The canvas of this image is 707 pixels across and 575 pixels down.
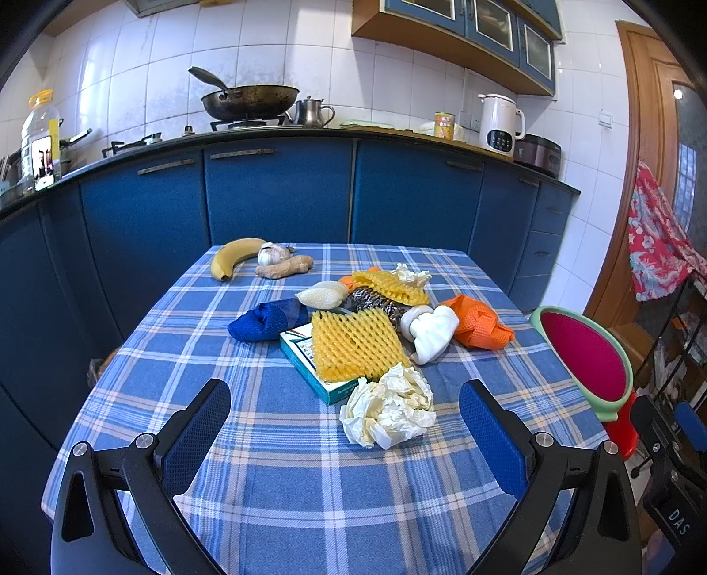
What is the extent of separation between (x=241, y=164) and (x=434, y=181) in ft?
1.797

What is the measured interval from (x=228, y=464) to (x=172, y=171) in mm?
640

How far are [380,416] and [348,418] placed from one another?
0.076 ft

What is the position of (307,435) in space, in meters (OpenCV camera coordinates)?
(-0.031, 0.104, 0.195)

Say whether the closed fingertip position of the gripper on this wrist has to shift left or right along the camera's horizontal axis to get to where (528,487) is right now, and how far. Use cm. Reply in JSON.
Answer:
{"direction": "right", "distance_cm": 4.6}

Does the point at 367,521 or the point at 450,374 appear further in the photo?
the point at 450,374

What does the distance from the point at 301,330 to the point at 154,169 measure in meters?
0.567

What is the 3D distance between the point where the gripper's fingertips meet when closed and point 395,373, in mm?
75

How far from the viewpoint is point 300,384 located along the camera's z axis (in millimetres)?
240

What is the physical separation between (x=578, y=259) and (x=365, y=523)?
62.13 inches

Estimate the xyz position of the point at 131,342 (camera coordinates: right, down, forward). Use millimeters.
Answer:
(-265, 49, 256)

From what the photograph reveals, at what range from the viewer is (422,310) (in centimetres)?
27.8

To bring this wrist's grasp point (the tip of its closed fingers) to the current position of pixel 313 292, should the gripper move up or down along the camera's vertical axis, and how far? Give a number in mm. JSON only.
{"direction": "up", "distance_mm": 46}

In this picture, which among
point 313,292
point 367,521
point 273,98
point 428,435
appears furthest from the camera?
point 273,98

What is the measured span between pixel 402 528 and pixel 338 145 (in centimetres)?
72.3

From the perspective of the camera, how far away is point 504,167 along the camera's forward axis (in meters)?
0.779

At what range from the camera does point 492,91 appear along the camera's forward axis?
1.048 meters

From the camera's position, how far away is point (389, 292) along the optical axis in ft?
0.941

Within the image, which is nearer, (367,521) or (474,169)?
(367,521)

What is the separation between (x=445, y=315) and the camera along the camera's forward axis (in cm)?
26.8

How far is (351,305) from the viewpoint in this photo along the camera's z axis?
0.319 meters

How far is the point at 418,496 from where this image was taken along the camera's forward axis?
152mm

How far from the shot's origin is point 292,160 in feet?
1.947

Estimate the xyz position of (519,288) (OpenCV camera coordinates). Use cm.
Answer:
(87.3, -7.0, 118.2)

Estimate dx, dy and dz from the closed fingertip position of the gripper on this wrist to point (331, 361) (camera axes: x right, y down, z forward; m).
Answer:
(-0.012, 0.013, 0.086)

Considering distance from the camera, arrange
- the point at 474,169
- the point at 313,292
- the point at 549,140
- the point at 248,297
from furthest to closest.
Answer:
1. the point at 549,140
2. the point at 474,169
3. the point at 248,297
4. the point at 313,292
